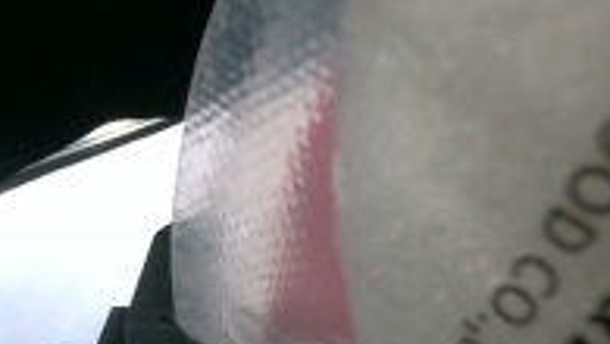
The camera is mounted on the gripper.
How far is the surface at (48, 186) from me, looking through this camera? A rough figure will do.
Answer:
~32 cm.
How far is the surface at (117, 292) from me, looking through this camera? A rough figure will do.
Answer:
~27 cm.
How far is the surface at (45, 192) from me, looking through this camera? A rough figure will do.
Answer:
~32 cm.
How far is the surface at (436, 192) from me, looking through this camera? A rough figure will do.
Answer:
~5 cm.
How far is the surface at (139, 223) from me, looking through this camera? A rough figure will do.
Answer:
~30 cm.
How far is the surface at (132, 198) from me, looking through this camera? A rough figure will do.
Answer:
~31 cm.
